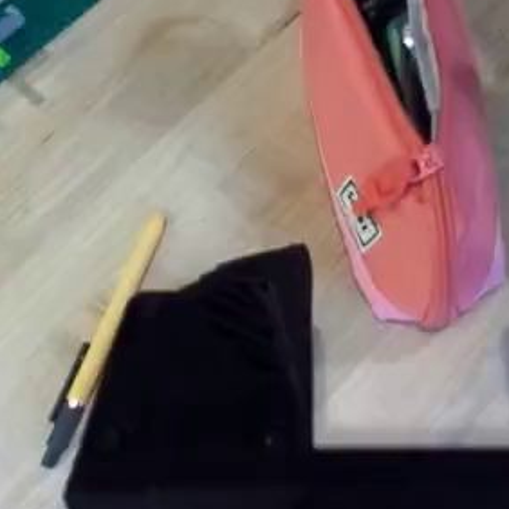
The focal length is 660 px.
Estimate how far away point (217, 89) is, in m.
0.423
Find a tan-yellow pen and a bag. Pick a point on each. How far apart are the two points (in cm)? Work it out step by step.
Tan-yellow pen: pixel (67, 416), depth ≈ 34.1 cm
Bag: pixel (372, 98), depth ≈ 31.2 cm
Offset in the image plane ≈ 22.3 cm
Depth offset = 34.1 − 31.2 = 2.9 cm
Straight-line distance = √(offset in the image plane² + depth offset²) = √(22.3² + 2.9²) = 22.5 cm
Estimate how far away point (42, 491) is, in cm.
33.5
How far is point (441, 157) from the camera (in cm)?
29.7
